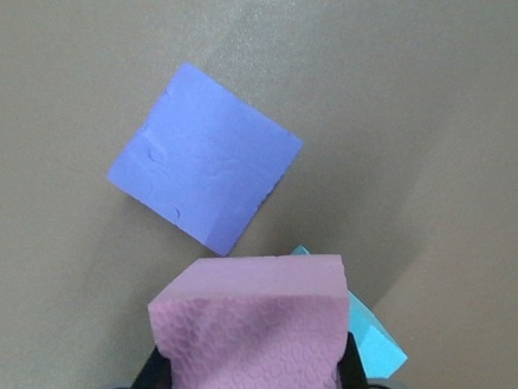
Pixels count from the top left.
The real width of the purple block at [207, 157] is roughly 57 mm.
